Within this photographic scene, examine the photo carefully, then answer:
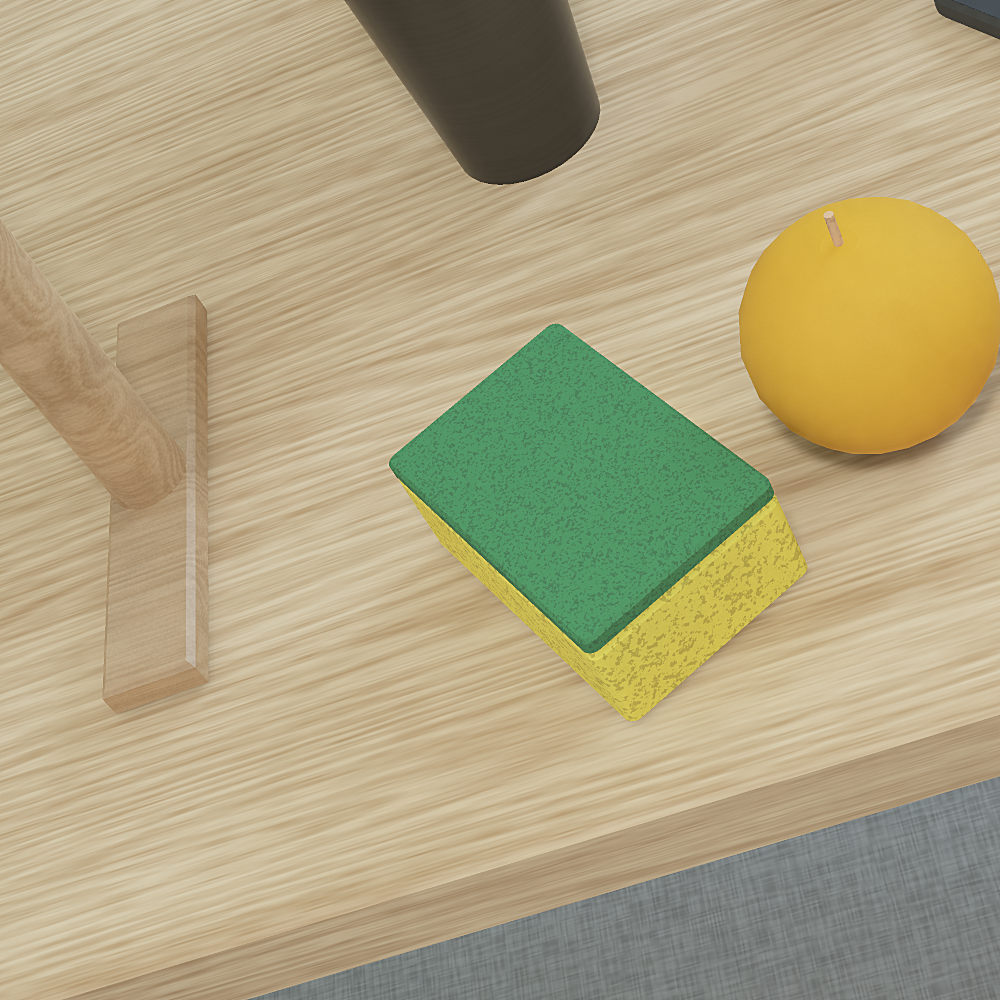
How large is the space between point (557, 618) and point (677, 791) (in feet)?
0.17

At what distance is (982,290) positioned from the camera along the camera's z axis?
494 millimetres

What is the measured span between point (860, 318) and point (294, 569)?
0.19 m

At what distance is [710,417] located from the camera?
560 mm

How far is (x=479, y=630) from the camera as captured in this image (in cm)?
54.4

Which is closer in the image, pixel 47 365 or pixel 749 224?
pixel 47 365

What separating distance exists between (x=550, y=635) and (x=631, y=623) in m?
0.03

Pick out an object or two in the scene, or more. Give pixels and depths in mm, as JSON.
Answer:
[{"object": "sponge", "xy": [601, 518], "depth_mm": 499}]

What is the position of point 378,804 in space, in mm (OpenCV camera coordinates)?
(-32, 80, 520)

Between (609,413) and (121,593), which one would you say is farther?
(121,593)

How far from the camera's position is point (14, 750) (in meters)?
0.58

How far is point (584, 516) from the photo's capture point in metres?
0.50

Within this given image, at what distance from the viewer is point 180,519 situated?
0.60m

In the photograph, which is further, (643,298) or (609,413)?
(643,298)

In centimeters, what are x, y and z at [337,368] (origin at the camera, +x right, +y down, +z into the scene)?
(-5.2, -4.2, 63.4)

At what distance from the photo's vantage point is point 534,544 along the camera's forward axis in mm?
503

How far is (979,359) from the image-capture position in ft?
1.62

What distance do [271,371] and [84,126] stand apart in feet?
0.64
